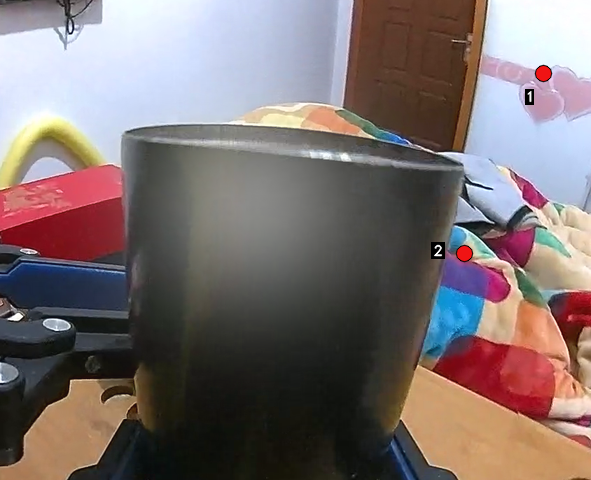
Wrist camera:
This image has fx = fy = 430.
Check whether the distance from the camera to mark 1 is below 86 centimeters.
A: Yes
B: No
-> B
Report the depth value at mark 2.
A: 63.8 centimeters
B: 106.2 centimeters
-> A
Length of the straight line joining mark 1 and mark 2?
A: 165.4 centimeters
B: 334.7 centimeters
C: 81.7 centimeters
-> A
